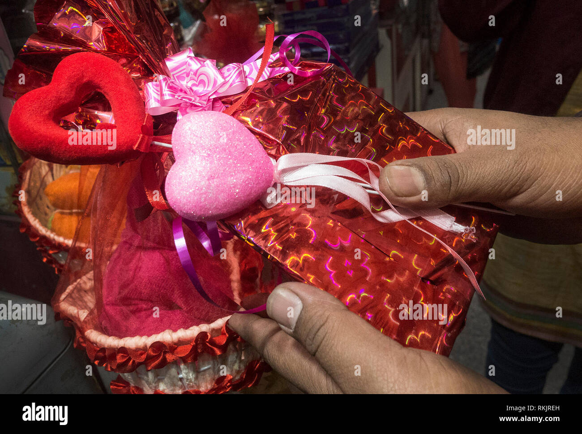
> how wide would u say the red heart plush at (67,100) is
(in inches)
~2.6 inches.
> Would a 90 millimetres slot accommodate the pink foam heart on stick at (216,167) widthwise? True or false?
True.
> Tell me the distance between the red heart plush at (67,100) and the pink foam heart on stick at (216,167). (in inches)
~3.1 inches.
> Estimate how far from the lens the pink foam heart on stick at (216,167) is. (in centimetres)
~24.4 centimetres.
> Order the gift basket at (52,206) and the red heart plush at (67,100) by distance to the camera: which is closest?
The red heart plush.
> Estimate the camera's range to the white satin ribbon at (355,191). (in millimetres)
~266 millimetres.
